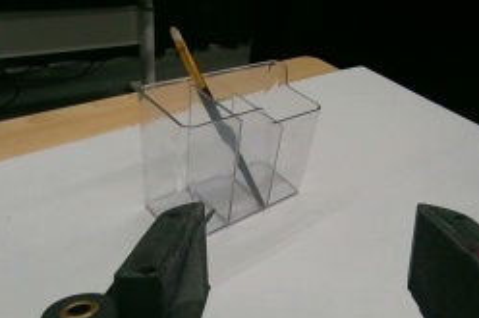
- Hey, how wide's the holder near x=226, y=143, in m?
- The holder near x=226, y=143: about 0.132m.
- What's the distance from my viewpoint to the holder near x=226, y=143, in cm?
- Roughly 27.6cm.
